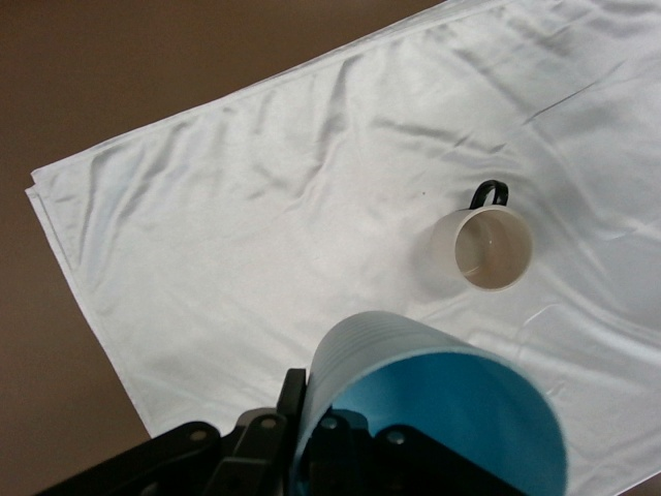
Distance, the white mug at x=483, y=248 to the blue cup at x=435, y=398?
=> Best guess: 14.7 in.
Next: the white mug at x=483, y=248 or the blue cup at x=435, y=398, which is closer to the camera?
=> That would be the blue cup.
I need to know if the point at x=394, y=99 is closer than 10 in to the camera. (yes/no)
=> No.
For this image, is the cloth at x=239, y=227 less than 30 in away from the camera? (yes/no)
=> Yes.
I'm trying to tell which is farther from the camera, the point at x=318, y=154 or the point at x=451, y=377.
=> The farther one is the point at x=318, y=154.
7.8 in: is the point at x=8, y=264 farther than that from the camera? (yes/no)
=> Yes.
